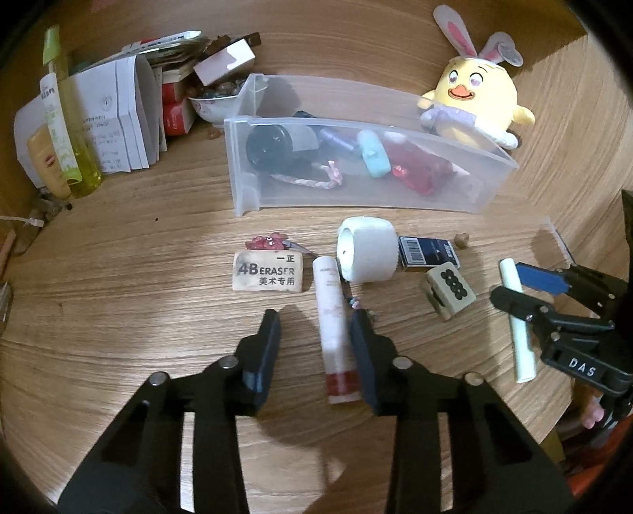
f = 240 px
How far does the camera sit from the pink-capped tube at column 334, row 328?
Answer:
11.8 centimeters
distance from camera to the wooden tabletop at column 119, row 316?
Answer:
11.5 centimeters
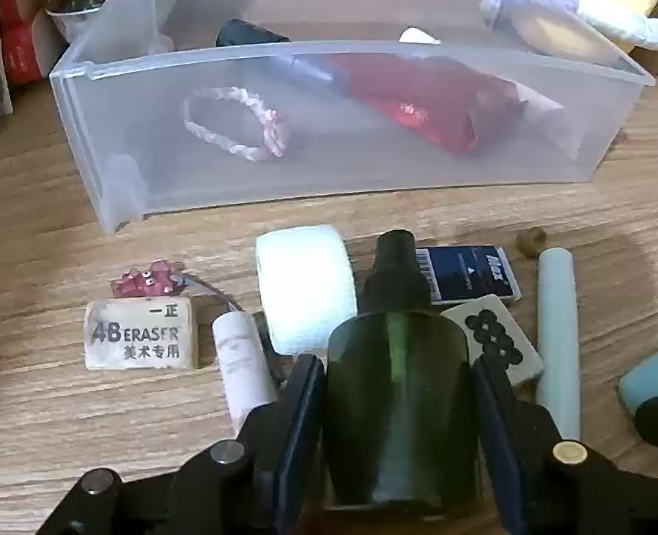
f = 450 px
How far does the camera sit from the green bottle at column 398, row 403?
Answer:
9.6 centimeters
distance from camera to the surface at column 512, row 298?
Answer:
16.2 centimeters
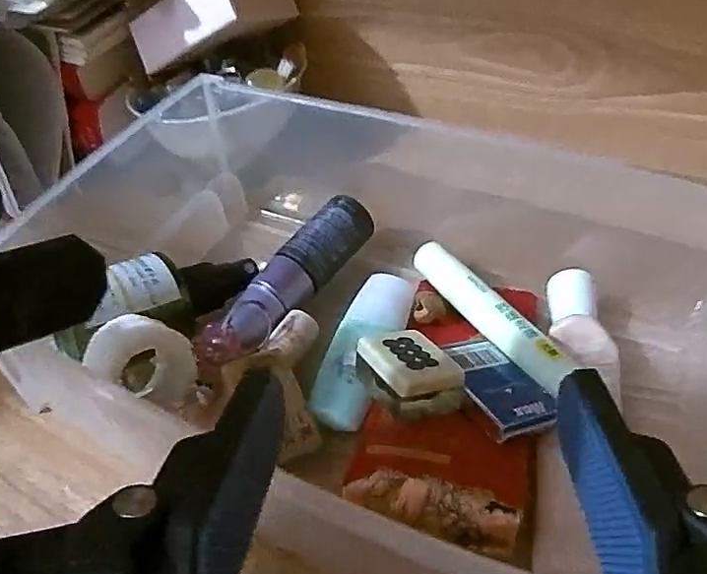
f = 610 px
How far does the camera sit from the surface at column 552, row 554?
Answer:
17.3 centimeters
distance from camera to the surface at column 396, row 499?
Answer:
17.6 centimeters
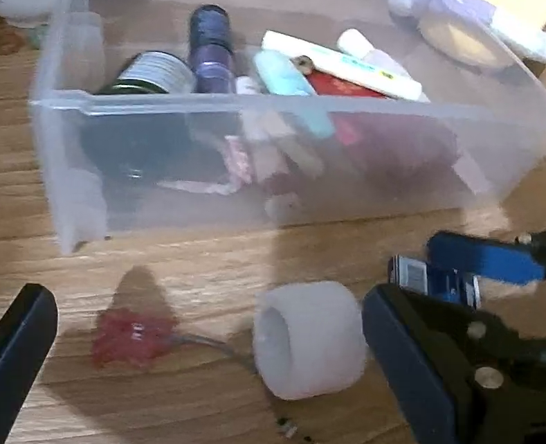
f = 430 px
How far does the camera sit from the pink trinket at column 135, row 336?
Answer:
13.7 centimeters
distance from camera to the white tape roll at column 311, row 339?
Answer:
12.4 centimeters
